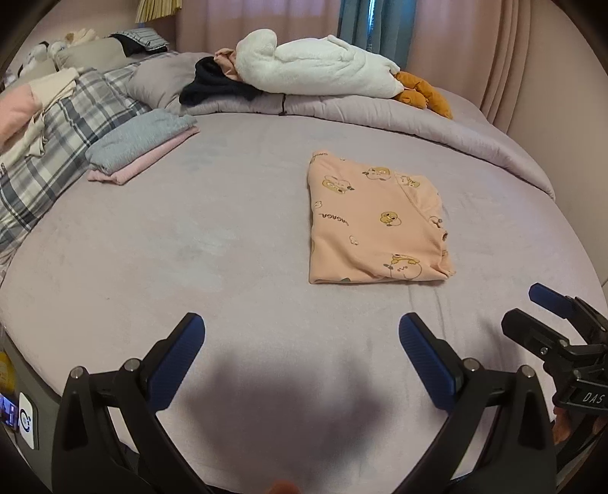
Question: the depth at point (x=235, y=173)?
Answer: 369 millimetres

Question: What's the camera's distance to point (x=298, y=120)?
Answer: 561 millimetres

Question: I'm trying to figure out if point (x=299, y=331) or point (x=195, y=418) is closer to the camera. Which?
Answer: Point (x=195, y=418)

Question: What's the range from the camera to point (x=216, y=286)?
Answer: 224 millimetres

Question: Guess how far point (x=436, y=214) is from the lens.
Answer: 263 millimetres

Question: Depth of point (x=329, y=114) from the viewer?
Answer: 566 millimetres

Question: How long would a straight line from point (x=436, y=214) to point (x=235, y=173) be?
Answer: 316 millimetres

